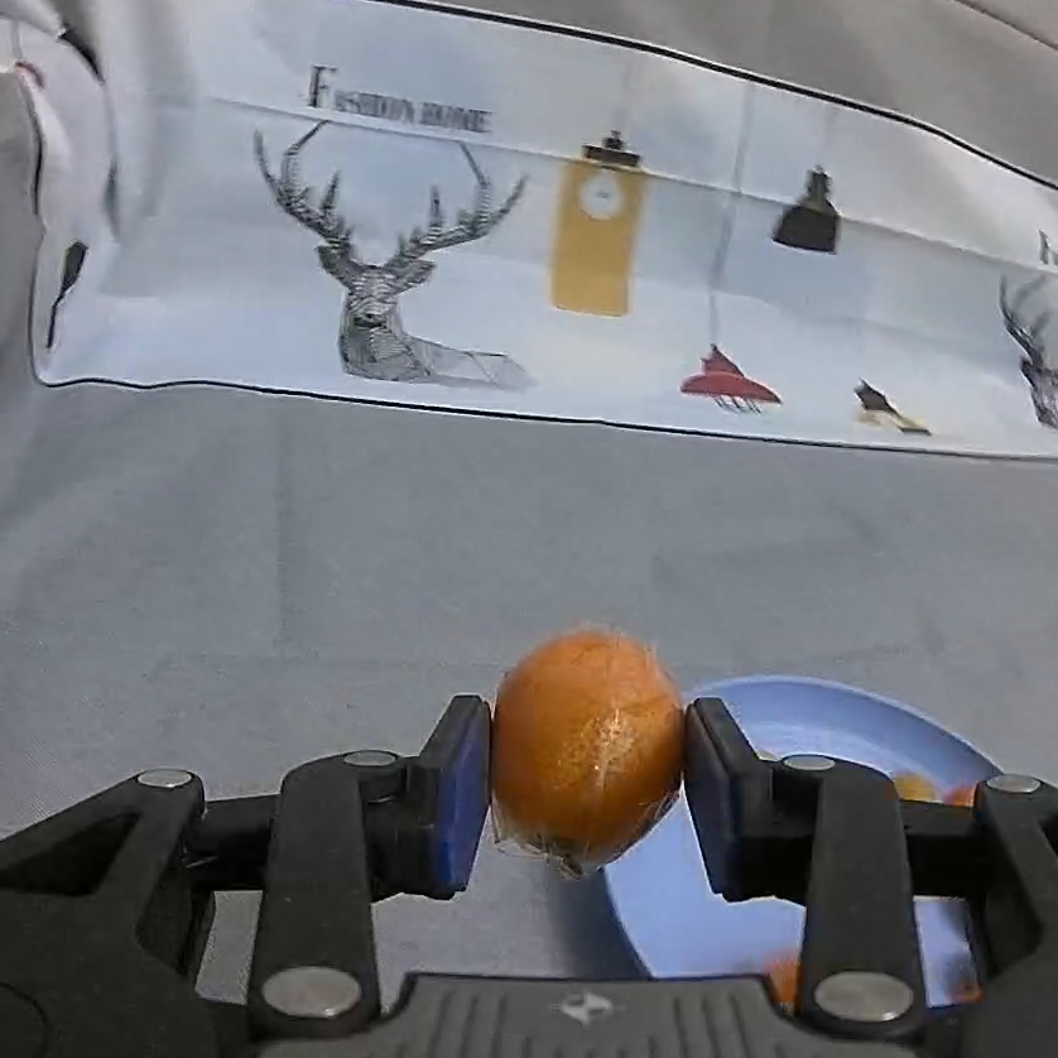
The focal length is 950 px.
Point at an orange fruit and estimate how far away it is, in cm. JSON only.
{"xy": [590, 717], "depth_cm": 14.3}
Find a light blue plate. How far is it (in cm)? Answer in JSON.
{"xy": [681, 928], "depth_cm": 28.7}
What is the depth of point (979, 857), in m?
0.088
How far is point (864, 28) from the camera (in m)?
0.656
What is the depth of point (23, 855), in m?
0.072
